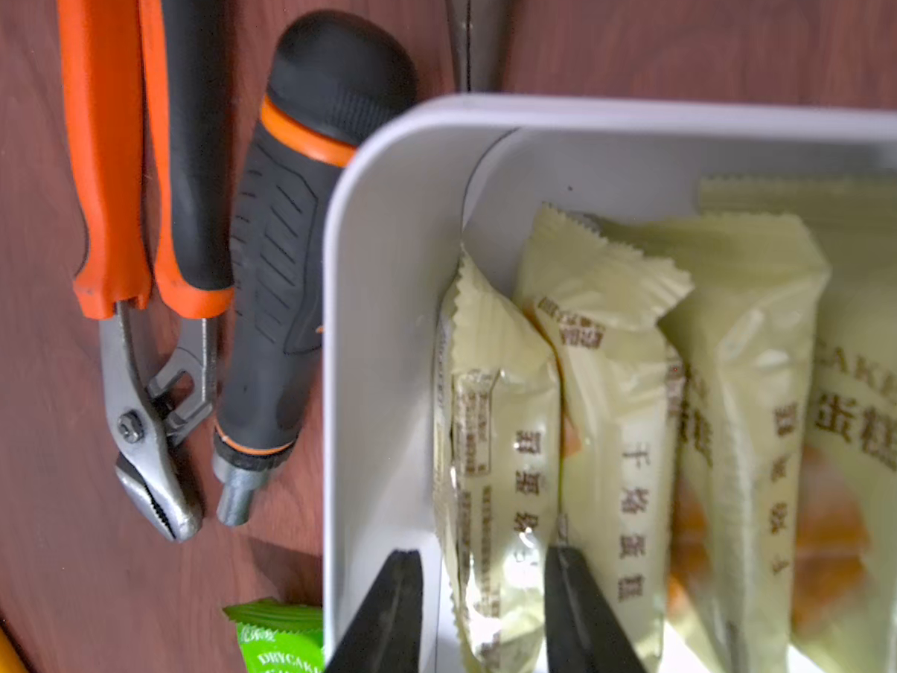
If this photo were turned upside down, would the end cookie packet at pixel (746, 458) show up to the left or right of the pale yellow packet at pixel (597, 293)? left
If the end cookie packet at pixel (746, 458) and the green packet at pixel (280, 631) swapped places, would the end cookie packet at pixel (746, 458) end up farther from the camera than it is now? yes
In a frame centered on the green packet at pixel (280, 631) with image x pointing right, is the x coordinate of the pale yellow packet at pixel (597, 293) positive or negative? positive
If the camera may only move in a straight line, which of the pale yellow packet at pixel (597, 293) or the green packet at pixel (280, 631) is the longer trip to bump? the green packet
Hauling the green packet at pixel (280, 631) over to the end cookie packet at pixel (746, 458), which side of the green packet at pixel (280, 631) is the leading side, left or right? right
